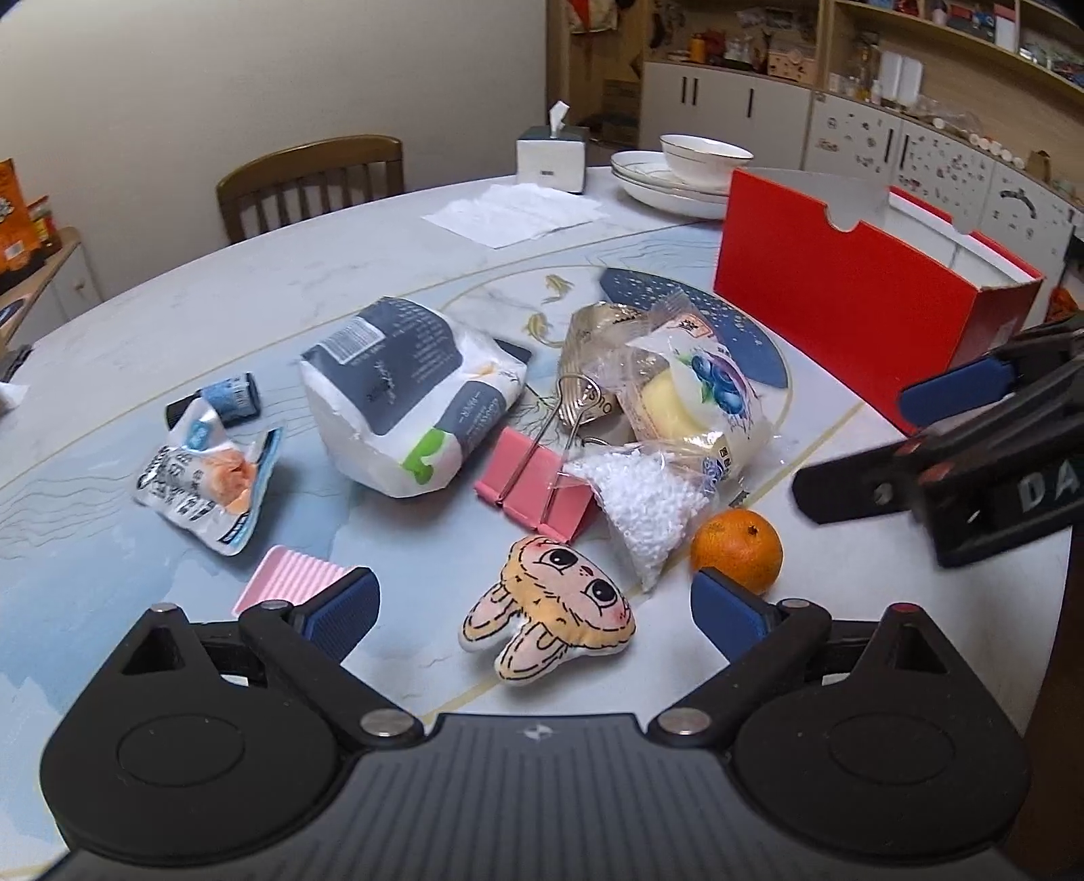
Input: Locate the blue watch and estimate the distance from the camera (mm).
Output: not in the image
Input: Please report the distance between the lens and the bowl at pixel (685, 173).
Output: 505 mm
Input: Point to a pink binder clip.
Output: (536, 490)
